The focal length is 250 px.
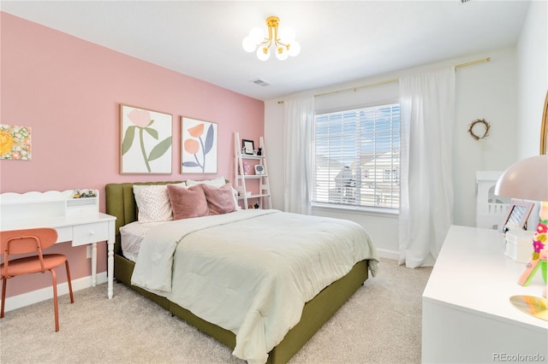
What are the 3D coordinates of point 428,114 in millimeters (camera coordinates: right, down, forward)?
(1901, -827, 3129)

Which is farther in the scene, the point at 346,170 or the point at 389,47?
the point at 346,170

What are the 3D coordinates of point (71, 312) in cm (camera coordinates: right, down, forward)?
(-171, 110, 214)

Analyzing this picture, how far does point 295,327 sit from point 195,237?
0.99 m

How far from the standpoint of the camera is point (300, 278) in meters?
1.63

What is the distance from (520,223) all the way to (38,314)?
3679mm

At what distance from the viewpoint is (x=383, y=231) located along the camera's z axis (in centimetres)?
360

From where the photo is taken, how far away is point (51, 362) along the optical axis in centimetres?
158

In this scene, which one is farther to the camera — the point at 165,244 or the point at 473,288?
the point at 165,244

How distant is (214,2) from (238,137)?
92.4 inches

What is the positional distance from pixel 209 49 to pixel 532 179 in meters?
2.86

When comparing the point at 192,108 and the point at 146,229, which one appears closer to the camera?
the point at 146,229

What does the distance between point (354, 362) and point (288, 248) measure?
806 mm

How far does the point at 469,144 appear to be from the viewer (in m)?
2.98

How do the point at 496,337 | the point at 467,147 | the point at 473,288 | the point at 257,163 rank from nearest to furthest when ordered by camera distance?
the point at 496,337
the point at 473,288
the point at 467,147
the point at 257,163

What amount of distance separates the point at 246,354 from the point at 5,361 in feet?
5.05

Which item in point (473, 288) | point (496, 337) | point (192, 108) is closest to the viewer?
point (496, 337)

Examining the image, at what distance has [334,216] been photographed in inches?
158

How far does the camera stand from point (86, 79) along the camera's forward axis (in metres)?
2.60

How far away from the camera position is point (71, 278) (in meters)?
2.53

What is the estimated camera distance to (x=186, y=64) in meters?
3.15

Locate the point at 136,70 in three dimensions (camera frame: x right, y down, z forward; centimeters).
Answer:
(-162, -131, 299)

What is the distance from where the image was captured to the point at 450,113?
300cm
